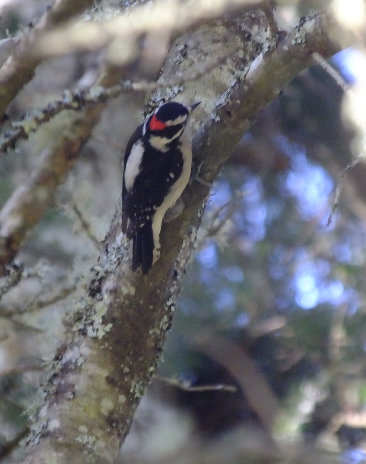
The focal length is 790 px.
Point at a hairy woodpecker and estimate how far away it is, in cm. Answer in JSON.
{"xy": [154, 178], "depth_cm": 75.2}
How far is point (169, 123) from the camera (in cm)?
73.0
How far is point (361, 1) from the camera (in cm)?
59.0
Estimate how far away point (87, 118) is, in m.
0.933
